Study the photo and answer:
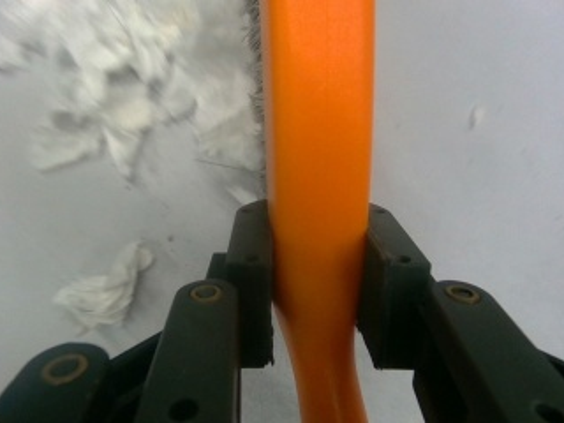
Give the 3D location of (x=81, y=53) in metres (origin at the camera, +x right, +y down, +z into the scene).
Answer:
(-0.094, -0.074, 0.176)

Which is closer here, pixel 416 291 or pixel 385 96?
pixel 416 291

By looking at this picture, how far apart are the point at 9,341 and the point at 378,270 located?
0.618 feet

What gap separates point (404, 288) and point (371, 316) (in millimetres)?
12

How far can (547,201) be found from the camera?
17.1 cm

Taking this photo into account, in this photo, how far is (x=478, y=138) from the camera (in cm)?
17.6

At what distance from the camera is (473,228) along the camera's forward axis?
0.564 feet

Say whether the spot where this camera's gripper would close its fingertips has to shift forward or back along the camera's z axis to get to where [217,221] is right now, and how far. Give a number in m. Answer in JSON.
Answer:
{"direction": "forward", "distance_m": 0.067}

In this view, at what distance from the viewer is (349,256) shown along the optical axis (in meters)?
0.09

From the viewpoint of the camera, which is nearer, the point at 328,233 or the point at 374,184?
the point at 328,233

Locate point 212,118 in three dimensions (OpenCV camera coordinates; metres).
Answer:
(-0.034, -0.045, 0.185)

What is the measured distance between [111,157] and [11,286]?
8.0 cm

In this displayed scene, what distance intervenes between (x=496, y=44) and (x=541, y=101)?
0.03 meters

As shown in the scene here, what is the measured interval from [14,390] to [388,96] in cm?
17.3

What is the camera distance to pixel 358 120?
8.3 centimetres

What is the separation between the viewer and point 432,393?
0.07 metres

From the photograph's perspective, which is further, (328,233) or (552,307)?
(552,307)

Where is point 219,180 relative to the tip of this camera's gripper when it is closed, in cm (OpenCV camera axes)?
(-3.7, -2.3, 6.9)

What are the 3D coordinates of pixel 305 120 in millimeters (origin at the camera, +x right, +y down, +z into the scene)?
(5, -19, 82)

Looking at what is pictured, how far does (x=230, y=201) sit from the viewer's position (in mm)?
180

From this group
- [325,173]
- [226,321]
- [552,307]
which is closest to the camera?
[226,321]

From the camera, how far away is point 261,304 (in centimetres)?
7.8

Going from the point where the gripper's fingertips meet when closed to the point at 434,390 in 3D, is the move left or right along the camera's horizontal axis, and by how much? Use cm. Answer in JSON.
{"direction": "right", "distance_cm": 2.1}

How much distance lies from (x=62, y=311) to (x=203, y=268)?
72 millimetres

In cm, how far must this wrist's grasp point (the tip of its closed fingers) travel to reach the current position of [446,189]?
9.3

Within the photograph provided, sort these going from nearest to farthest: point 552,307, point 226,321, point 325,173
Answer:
point 226,321
point 325,173
point 552,307

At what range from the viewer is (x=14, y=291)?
18.3 cm
